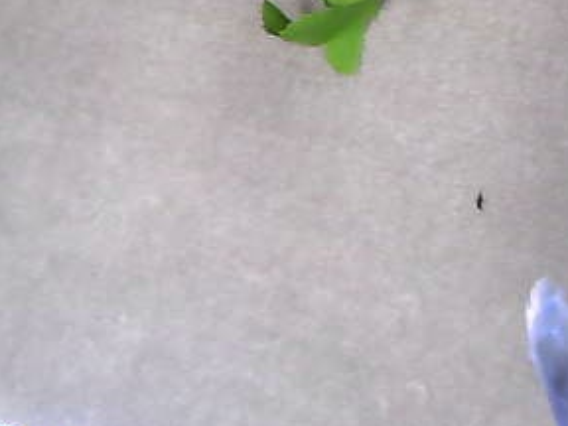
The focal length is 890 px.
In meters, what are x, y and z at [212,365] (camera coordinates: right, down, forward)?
(-0.027, 0.057, 0.336)

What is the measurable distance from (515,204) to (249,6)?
129 millimetres

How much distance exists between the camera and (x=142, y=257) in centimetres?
34.9

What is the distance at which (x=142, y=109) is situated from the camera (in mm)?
359

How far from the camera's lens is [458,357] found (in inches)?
12.49

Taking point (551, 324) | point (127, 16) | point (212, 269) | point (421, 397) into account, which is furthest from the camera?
point (127, 16)

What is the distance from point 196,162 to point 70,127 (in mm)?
59

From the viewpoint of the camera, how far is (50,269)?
35.8cm

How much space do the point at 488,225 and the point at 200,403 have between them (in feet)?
0.403

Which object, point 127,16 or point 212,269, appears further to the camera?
point 127,16

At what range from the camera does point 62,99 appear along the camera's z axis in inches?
14.48

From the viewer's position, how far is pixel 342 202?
335 mm

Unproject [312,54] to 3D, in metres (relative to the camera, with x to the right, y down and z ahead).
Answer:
(0.011, -0.062, 0.346)

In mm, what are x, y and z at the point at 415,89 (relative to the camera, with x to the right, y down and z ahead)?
(49, -46, 334)

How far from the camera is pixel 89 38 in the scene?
0.369 metres

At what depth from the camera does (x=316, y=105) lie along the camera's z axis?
0.343m

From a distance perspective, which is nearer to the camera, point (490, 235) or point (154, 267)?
point (490, 235)

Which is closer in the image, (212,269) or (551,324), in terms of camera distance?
(551,324)

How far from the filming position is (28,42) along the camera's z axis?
375 mm

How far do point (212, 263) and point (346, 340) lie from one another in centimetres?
5.9

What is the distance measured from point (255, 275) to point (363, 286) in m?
0.041

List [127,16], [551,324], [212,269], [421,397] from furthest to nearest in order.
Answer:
[127,16], [212,269], [421,397], [551,324]

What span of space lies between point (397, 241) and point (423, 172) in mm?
27
